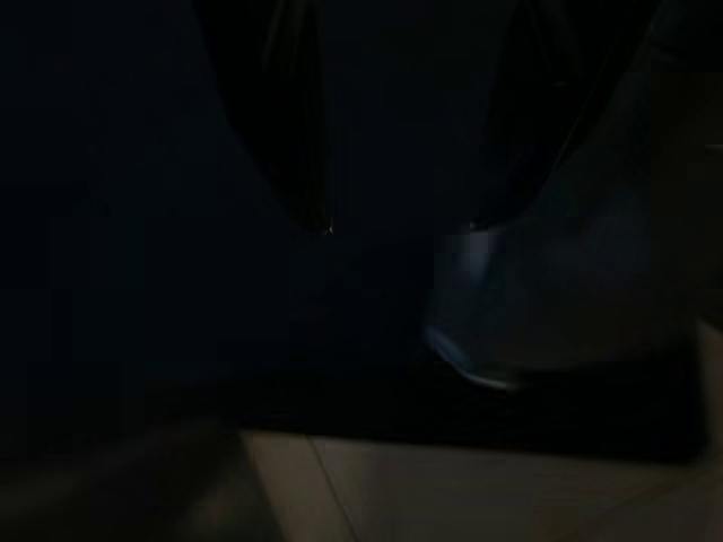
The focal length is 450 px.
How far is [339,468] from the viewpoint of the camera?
0.577m

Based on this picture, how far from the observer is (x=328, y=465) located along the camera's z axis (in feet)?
1.898

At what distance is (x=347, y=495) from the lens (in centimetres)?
56.8

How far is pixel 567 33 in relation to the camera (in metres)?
0.065

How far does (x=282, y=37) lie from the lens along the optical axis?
6.5 centimetres

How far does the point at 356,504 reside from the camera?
1.851 feet

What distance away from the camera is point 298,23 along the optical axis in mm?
68
